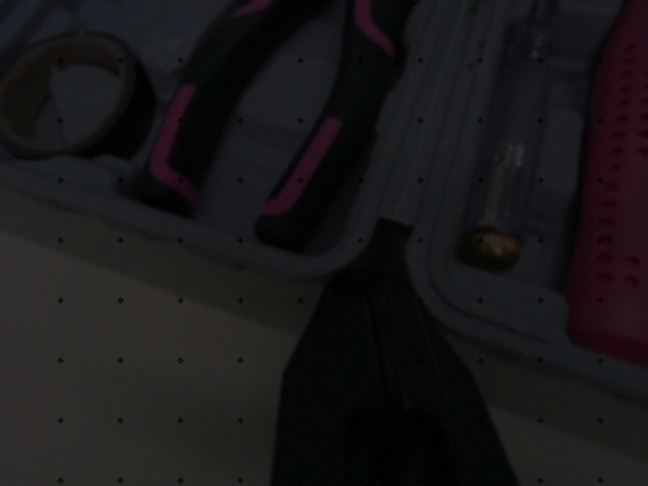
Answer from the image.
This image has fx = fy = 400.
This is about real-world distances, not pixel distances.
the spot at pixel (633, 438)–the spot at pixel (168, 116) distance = 137mm
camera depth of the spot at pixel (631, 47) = 104mm
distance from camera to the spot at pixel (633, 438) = 93mm
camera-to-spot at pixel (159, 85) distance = 114mm
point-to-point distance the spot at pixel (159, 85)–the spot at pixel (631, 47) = 128mm
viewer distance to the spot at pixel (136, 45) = 125mm
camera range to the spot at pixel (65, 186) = 90mm
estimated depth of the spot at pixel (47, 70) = 116mm
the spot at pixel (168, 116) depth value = 103mm
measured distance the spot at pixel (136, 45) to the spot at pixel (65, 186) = 61mm
